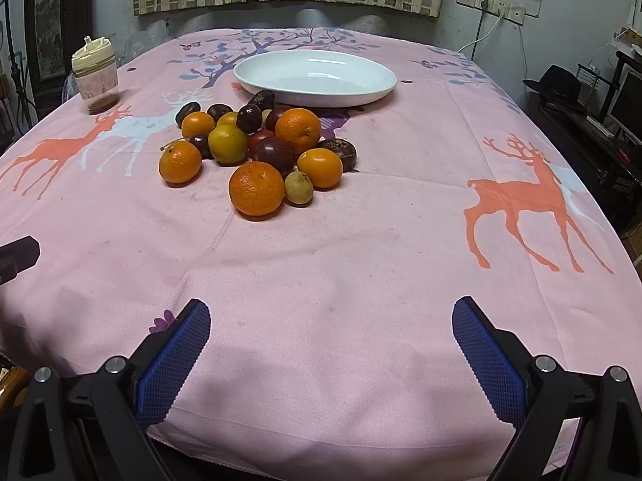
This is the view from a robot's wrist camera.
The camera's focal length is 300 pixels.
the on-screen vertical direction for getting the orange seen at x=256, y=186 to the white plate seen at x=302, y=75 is up
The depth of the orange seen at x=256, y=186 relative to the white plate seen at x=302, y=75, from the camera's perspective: closer.
